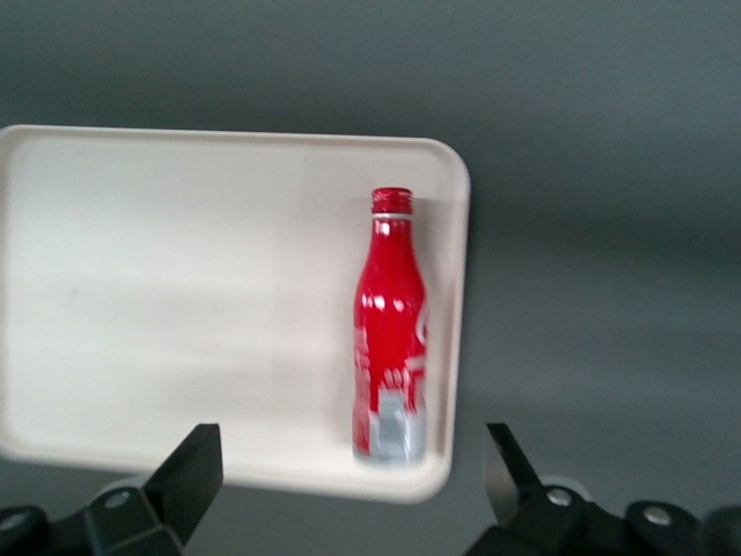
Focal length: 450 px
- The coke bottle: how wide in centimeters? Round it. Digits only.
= 5
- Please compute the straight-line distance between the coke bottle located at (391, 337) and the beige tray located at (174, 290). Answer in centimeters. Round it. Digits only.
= 18
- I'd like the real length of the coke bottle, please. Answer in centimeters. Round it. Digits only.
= 20
